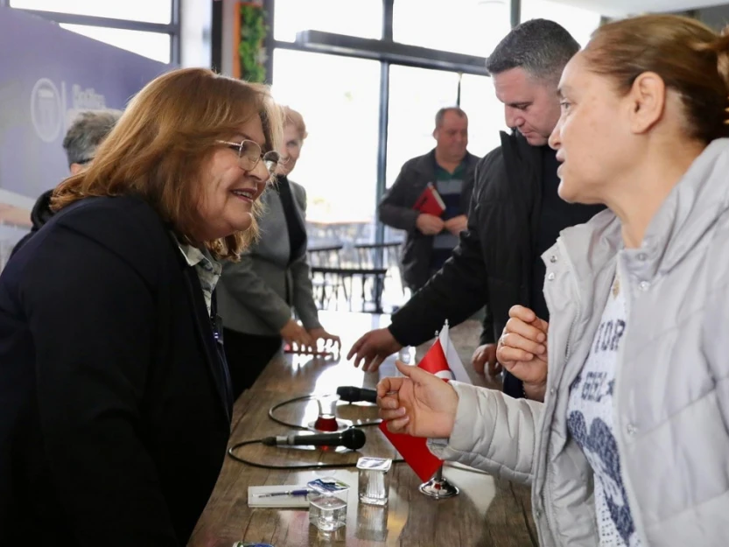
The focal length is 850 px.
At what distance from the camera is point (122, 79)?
400 cm

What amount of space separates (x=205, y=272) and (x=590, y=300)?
2.28 ft

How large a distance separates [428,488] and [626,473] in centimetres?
68

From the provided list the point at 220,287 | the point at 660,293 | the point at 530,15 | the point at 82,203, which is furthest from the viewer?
the point at 530,15

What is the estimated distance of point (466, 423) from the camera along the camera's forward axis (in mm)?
1480

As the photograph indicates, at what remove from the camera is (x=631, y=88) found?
45.9 inches

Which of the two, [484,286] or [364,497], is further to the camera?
[484,286]

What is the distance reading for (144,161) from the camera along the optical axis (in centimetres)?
143

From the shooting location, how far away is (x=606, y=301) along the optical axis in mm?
1296

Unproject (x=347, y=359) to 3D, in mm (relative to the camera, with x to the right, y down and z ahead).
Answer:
(-53, 272, 2701)

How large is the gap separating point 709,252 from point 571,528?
20.0 inches

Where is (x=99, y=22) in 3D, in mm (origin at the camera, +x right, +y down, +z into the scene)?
(-1974, -1869, 6275)

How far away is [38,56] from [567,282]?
2.58 metres

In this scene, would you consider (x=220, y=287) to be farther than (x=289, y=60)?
No

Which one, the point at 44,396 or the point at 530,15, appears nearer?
the point at 44,396

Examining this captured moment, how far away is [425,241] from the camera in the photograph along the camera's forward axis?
207 inches

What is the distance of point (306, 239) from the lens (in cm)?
348

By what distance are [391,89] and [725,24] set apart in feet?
24.3

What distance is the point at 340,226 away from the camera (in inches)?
334

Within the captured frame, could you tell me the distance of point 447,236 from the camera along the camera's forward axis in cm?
526

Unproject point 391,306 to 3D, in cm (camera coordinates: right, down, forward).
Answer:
(26, 32, 819)

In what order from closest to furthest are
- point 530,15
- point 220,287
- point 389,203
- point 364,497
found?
point 364,497 → point 220,287 → point 389,203 → point 530,15

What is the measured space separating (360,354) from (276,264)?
2.64 ft
